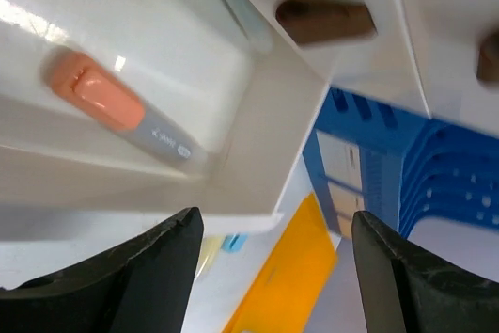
Could a parallel gripper set to 4 cm close around the orange-capped highlighter?
A: Yes
B: No
A: Yes
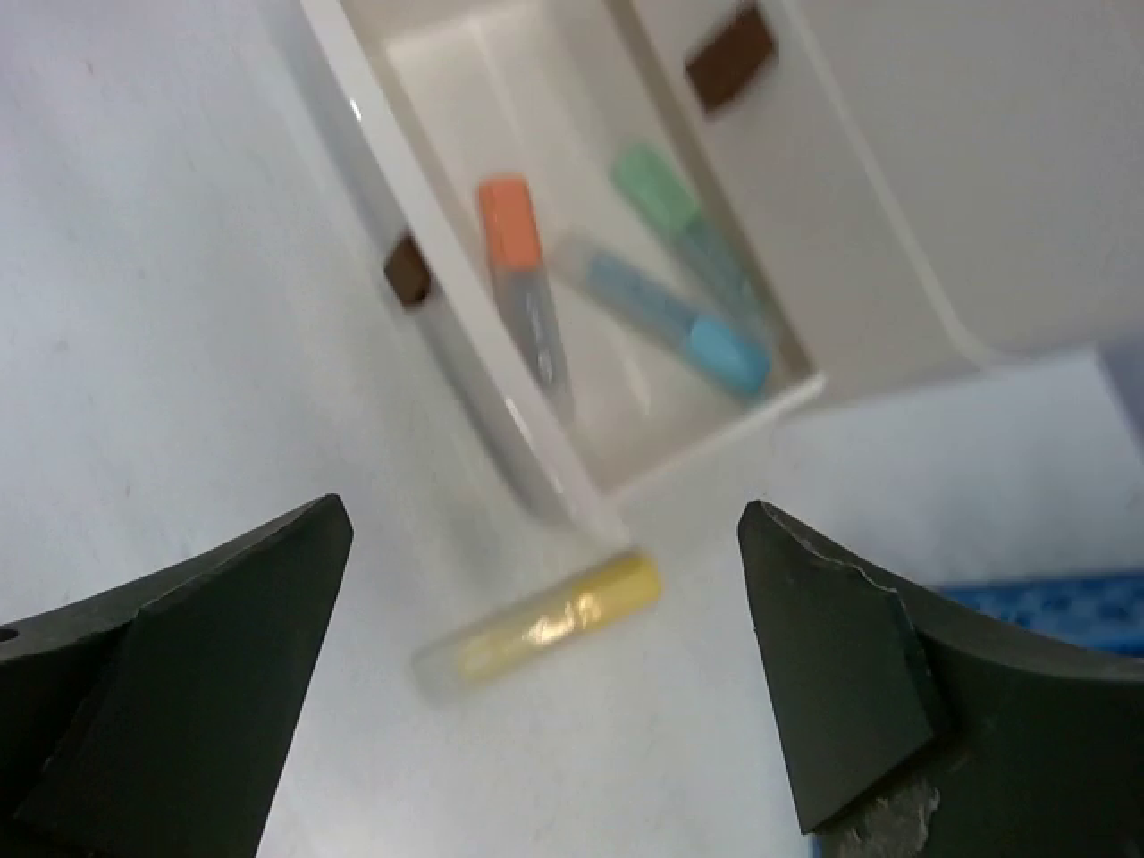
Could a parallel gripper set to 1 cm close around the orange cap?
A: No
B: Yes
A: No
